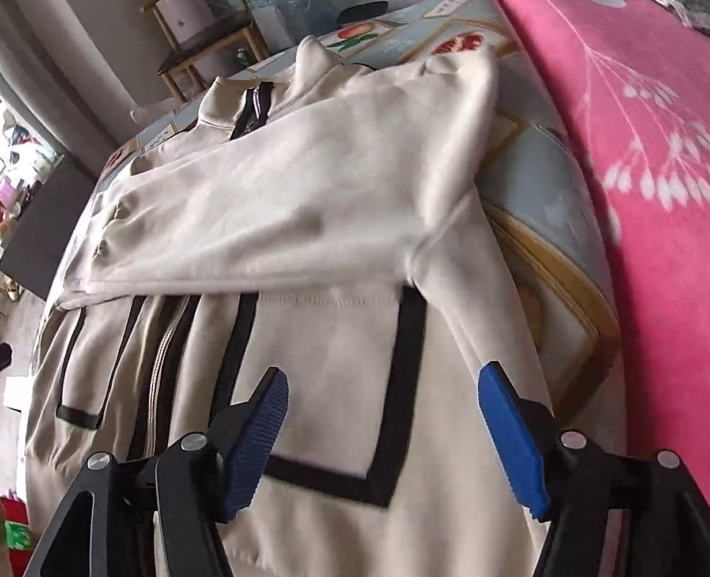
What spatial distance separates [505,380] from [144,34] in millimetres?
2019

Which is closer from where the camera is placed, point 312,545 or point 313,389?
point 312,545

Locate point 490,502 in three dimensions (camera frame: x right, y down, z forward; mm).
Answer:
(56, 92, 124)

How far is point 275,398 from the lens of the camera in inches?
4.29

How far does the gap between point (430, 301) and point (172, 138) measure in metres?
0.42

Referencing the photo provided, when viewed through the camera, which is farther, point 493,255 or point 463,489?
point 493,255

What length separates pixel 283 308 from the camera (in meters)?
0.21

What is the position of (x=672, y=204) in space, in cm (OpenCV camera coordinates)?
(19.3, -5.1, 14.7)

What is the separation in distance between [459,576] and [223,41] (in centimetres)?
145.1

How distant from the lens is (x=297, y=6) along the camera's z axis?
4.097 ft

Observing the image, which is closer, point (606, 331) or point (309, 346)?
point (606, 331)

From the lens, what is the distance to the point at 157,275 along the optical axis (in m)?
0.26

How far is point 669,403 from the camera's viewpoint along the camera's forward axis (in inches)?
4.78

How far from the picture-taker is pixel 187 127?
43.8cm

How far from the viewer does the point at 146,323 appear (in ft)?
0.81

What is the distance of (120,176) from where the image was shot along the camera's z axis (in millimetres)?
399

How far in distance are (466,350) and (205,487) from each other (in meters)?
0.12
